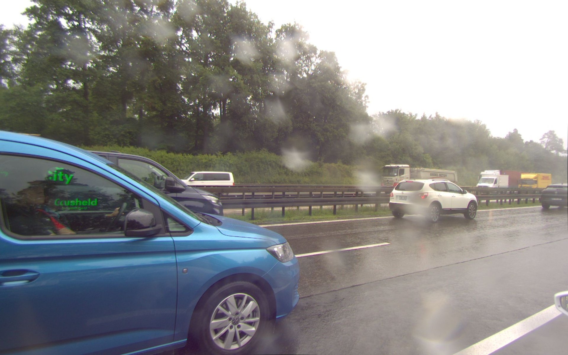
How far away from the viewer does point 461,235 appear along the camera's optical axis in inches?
464

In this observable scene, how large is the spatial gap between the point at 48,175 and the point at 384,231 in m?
11.2

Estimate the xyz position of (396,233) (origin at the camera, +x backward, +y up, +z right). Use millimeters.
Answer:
(-11110, -1978, 4225)

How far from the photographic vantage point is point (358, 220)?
13559 mm

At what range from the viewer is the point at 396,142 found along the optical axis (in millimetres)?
71400

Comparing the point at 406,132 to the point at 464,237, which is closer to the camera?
the point at 464,237

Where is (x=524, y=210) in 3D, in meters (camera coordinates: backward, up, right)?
(-19.06, -1.96, 15.61)

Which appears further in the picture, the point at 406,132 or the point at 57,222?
the point at 406,132

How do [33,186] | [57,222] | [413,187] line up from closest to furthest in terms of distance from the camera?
1. [33,186]
2. [57,222]
3. [413,187]

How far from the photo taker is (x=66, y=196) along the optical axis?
191 cm

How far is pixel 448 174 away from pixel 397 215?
30.6 m

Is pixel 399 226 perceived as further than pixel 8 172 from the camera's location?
Yes

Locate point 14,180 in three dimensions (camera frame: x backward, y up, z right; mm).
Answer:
(-1807, -5, -1689)

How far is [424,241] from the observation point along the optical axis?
35.7 ft

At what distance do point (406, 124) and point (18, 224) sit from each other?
8509 cm

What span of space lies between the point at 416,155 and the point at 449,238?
6642cm

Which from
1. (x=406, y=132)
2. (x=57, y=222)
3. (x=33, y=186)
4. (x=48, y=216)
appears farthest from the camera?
(x=406, y=132)

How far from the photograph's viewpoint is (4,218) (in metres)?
2.64

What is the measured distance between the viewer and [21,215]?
278cm

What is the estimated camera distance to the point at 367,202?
14480 millimetres

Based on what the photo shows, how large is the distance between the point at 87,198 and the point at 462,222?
13108 millimetres

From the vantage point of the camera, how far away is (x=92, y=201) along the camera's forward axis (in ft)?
6.48

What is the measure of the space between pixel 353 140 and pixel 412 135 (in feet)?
90.2
